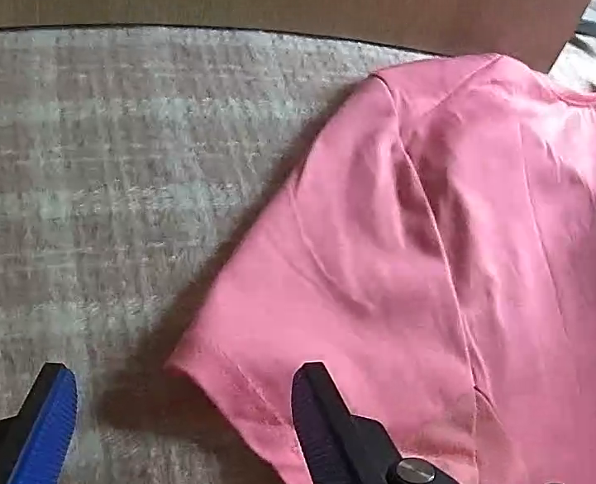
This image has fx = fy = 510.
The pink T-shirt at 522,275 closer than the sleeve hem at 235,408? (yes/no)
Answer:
No
